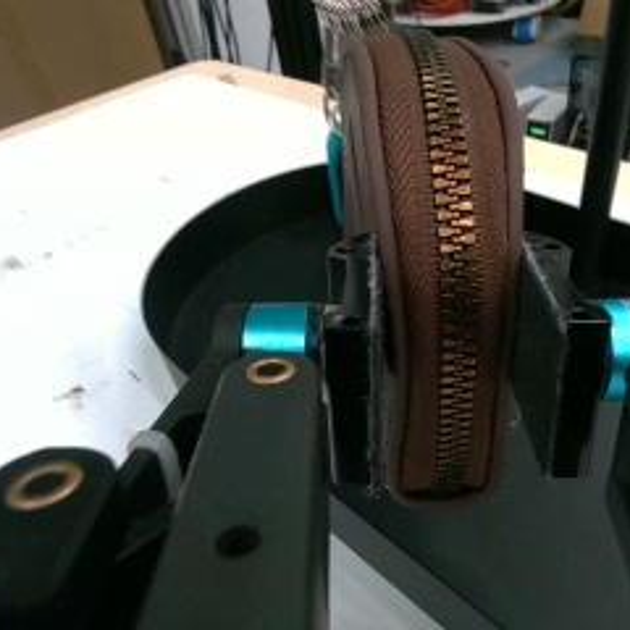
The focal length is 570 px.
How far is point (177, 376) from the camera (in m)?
0.190
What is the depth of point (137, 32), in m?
1.556
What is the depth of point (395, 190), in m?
0.100
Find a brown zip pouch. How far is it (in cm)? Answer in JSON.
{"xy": [431, 124], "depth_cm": 10.0}
